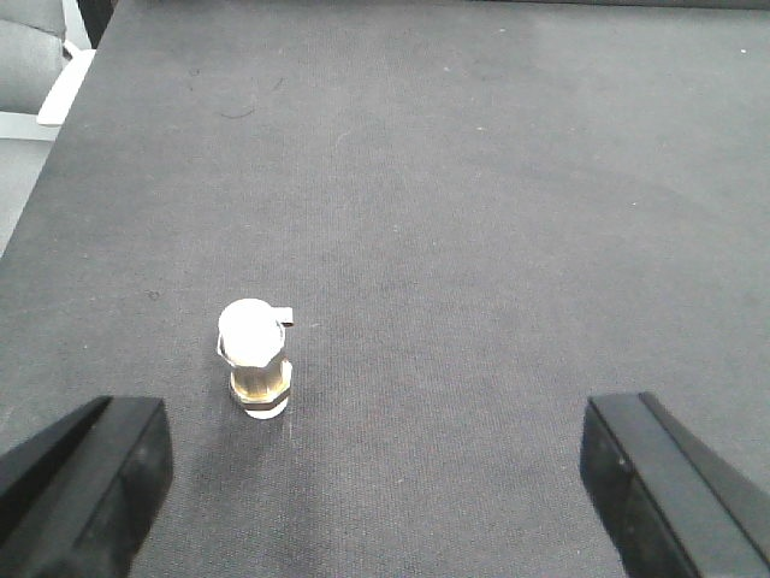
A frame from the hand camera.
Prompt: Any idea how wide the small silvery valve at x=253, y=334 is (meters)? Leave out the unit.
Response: 0.041

